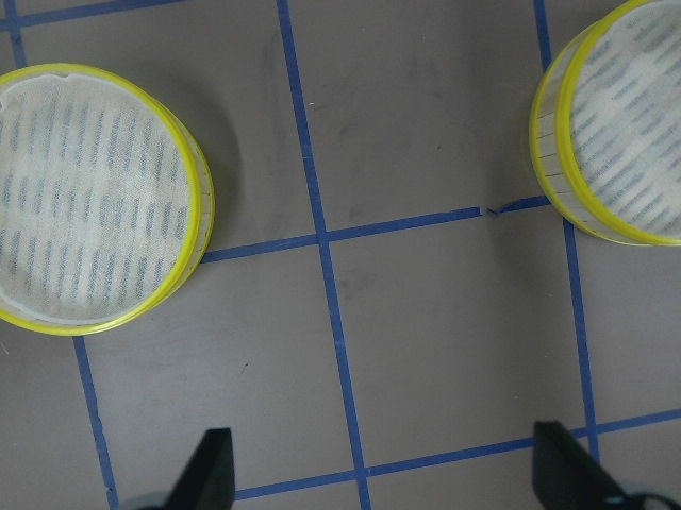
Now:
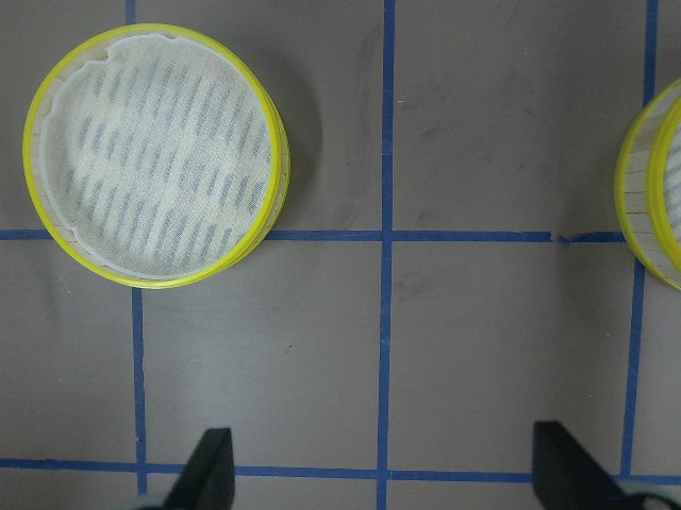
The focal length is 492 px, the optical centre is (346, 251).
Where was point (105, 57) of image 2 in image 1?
[0, 106]
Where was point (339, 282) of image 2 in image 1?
[284, 291]
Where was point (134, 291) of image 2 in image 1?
[76, 340]
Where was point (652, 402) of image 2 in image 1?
[603, 351]
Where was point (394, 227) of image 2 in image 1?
[327, 228]
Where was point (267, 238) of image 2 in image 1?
[203, 261]
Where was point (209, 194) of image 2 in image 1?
[133, 228]
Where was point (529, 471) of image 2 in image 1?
[501, 440]
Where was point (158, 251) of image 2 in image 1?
[90, 294]
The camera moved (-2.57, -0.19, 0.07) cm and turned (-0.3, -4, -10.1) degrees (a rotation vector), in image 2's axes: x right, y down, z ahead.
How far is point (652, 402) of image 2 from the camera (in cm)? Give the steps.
Same point in image 1: (603, 351)
Lens distortion: small
Corrected for the turn = (603, 351) rotated by (0.3, 4, 10.1) degrees = (625, 400)
Disparity in x = 625 - 652 = -27 px
Pixels from centre = 625 - 346 = 279 px
Depth = (focal length * move right - pixels from centre * move ahead) / disparity = (492 * (-2.57) - 279 * 0.07) / (-27) = (-1264.44 - 19.53) / (-27) = -1283.97 / (-27) = 47.6 cm
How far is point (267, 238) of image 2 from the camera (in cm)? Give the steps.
Same point in image 1: (203, 261)
Lens distortion: small
Corrected for the turn = (203, 261) rotated by (0.3, 4, 10.1) degrees = (240, 236)
Disparity in x = 240 - 267 = -27 px
Pixels from centre = 240 - 346 = -106 px
Depth = (focal length * move right - pixels from centre * move ahead) / disparity = (492 * (-2.57) - (-106) * 0.07) / (-27) = (-1264.44 - (-7.42)) / (-27) = -1257.02 / (-27) = 46.6 cm
